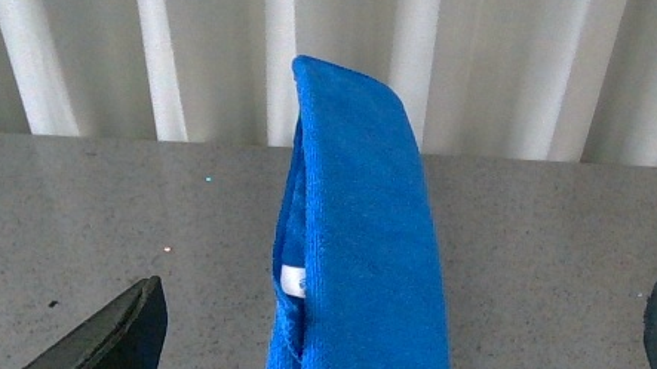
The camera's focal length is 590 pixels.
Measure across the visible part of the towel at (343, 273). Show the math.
Actual span ≈ 10.0 cm
Endpoints: (272, 269), (442, 280)
Apparent span = sqrt((442 - 272)^2 + (280 - 269)^2) = 170 px
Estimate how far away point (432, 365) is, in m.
0.299
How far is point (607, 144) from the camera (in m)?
0.746
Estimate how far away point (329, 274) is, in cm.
30.8
